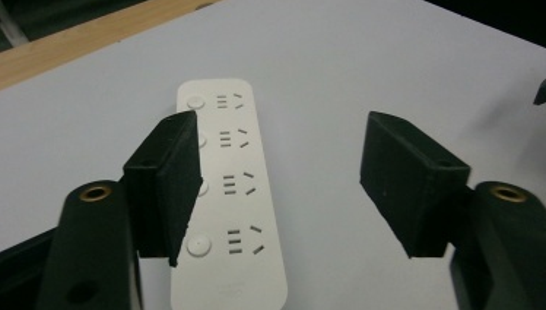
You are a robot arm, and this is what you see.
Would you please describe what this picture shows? A white power strip with several sockets and round buttons lies on a pale tabletop, seen between the two dark jaws of a gripper.
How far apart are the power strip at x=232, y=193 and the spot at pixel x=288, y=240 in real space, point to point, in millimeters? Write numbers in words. Fifty-five millimetres
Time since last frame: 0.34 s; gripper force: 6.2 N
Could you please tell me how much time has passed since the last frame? It has been 0.34 s since the last frame.
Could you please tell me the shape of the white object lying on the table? A long rectangle with rounded corners
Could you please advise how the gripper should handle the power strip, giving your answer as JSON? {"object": "power strip", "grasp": "close the jaws gently on its two long sides", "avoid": "pressing the buttons or poking into the sockets", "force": "moderate"}
